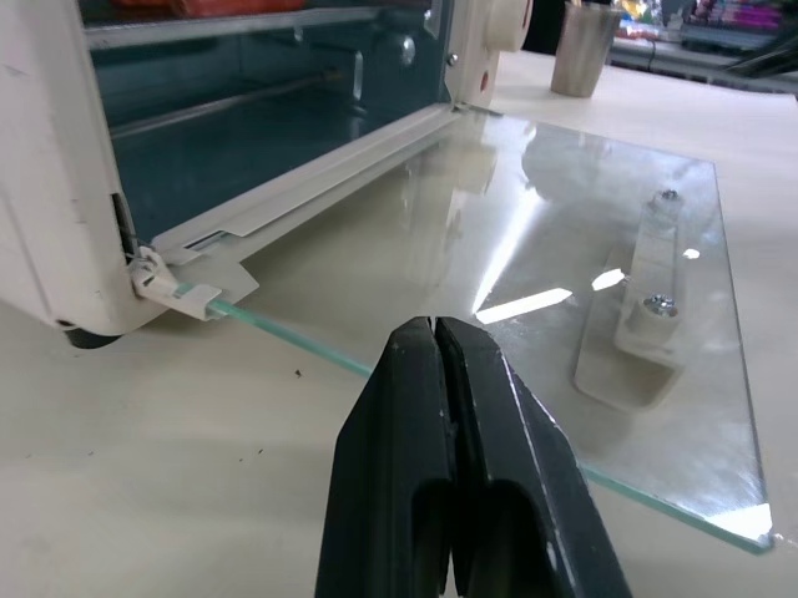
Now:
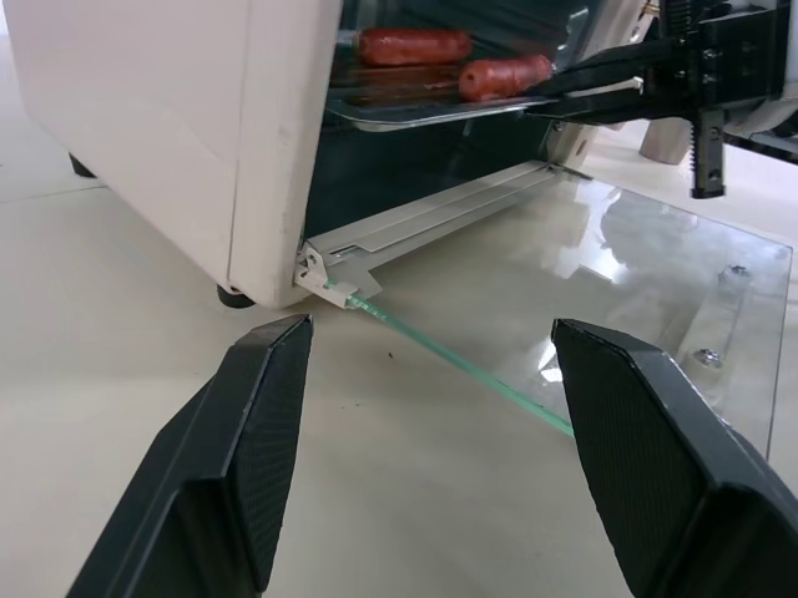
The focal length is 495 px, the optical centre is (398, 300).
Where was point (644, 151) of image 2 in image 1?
[554, 87]
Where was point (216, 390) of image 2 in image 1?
on the gripper
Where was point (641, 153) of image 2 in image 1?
[552, 90]
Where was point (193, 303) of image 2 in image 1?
[35, 349]
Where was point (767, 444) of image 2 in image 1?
[742, 398]
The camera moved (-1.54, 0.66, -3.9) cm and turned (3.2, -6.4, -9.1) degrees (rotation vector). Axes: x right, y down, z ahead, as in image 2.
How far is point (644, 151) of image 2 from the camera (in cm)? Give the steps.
Match in image 1: (554, 87)
Lens distortion: small
Corrected for the turn = (554, 87) rotated by (-3.2, 6.4, 9.1) degrees = (644, 142)
Shift in y = 142 - 151 = -9 px, too small to triangulate
Estimated depth ≈ 52.8 cm
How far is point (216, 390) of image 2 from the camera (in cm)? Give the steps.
Match in image 1: it moves with the camera, so can't triangulate
Estimated depth ≈ 7.0 cm
